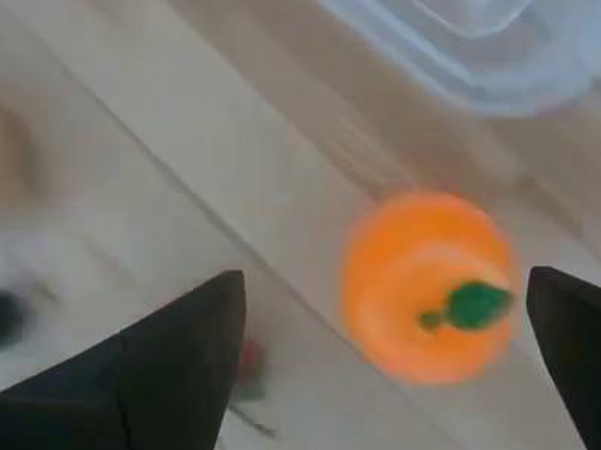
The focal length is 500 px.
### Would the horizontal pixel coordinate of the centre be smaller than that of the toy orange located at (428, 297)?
yes

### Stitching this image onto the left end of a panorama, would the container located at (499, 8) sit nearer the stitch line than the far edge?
yes

